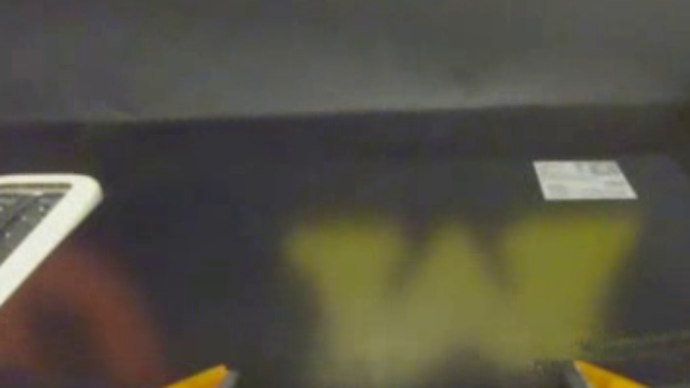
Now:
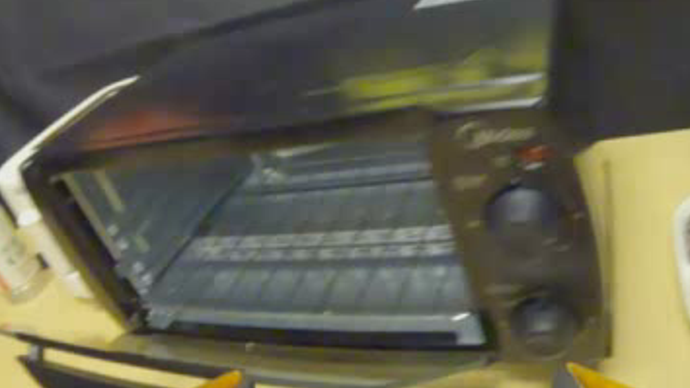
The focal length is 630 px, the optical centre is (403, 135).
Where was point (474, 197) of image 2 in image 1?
out of view
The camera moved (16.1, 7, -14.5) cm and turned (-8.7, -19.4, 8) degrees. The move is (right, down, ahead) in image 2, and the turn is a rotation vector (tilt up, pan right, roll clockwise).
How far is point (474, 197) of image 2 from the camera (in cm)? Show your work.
Same point in image 1: out of view, so can't triangulate
Depth: about 27.1 cm
